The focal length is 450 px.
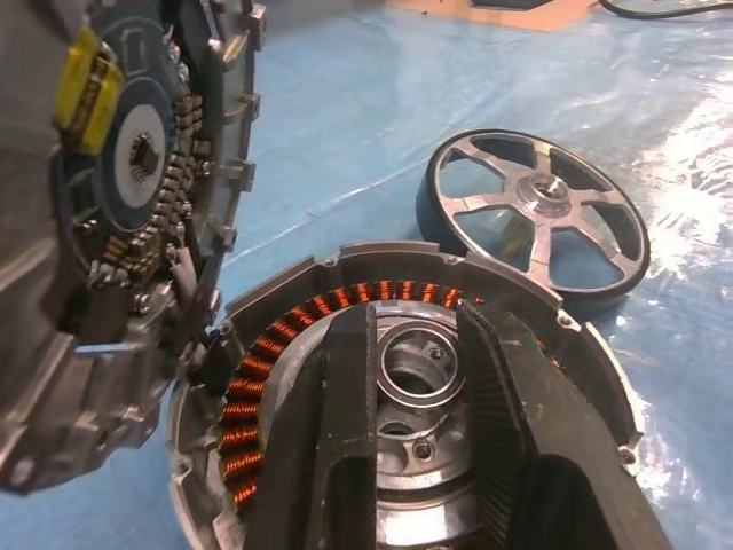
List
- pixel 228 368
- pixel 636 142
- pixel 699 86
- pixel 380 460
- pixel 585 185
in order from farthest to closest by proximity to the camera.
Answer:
pixel 699 86 → pixel 636 142 → pixel 585 185 → pixel 228 368 → pixel 380 460

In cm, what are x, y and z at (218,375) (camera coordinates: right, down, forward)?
(-3.5, 2.2, 10.6)

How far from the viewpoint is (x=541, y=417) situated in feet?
0.206

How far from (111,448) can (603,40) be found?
0.534 meters

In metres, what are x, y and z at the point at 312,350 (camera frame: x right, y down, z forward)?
(-0.013, 0.016, 0.104)

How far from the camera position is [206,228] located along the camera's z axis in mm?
100

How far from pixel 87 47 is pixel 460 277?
0.095 m

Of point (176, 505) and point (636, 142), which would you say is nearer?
point (176, 505)

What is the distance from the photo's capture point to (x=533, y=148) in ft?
0.625

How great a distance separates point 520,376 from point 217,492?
6.2 centimetres

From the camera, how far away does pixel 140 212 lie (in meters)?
0.080

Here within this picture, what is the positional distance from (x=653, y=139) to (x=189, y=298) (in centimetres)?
30.2

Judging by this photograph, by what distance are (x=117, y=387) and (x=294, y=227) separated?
0.469ft

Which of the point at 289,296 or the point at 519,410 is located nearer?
the point at 519,410

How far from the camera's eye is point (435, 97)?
33.0cm

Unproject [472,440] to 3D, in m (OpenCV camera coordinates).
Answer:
(0.019, 0.030, 0.084)

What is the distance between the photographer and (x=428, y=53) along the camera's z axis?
1.381 ft

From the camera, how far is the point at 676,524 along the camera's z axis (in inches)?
4.89

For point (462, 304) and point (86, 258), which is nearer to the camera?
point (86, 258)

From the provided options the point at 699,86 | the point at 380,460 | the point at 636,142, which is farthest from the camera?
the point at 699,86

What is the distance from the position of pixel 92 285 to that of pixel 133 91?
0.101 feet

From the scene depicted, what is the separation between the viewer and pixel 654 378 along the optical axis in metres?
0.159

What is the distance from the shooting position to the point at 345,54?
42.1cm
